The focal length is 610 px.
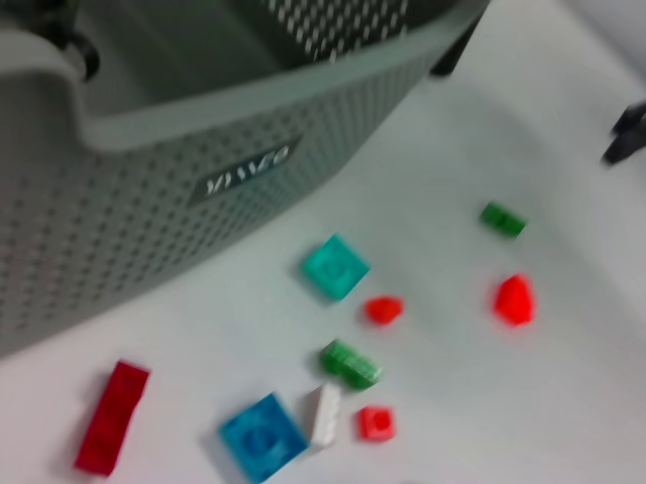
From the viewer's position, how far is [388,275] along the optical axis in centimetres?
39.9

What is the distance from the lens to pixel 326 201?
0.409m

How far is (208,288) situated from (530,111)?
0.419 metres

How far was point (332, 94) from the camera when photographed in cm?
24.0

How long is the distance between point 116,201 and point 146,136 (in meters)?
0.042

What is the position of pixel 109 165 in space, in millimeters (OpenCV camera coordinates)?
(-57, -22, 171)

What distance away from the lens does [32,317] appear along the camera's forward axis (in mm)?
235

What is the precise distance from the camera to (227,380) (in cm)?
30.8

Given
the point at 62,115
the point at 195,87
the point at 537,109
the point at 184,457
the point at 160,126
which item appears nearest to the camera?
the point at 62,115

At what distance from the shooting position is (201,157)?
8.11 inches

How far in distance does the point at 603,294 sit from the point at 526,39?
340 mm

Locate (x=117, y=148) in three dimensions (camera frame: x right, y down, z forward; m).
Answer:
(-0.049, -0.024, 0.154)

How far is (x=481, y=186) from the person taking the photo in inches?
19.78

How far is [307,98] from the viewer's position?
0.204 metres

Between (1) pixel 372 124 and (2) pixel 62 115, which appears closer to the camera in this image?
(2) pixel 62 115

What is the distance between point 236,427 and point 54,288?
0.111 meters

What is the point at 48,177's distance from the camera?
0.159 m

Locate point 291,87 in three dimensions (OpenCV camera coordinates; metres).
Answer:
(-0.008, -0.052, 0.200)

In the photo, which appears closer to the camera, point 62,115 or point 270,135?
point 62,115

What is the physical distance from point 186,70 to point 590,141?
0.434 meters

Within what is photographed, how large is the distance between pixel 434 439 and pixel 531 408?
8.5 centimetres

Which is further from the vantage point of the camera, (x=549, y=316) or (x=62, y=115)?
(x=549, y=316)

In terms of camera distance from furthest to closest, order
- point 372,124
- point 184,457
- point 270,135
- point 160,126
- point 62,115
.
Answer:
1. point 372,124
2. point 184,457
3. point 270,135
4. point 160,126
5. point 62,115
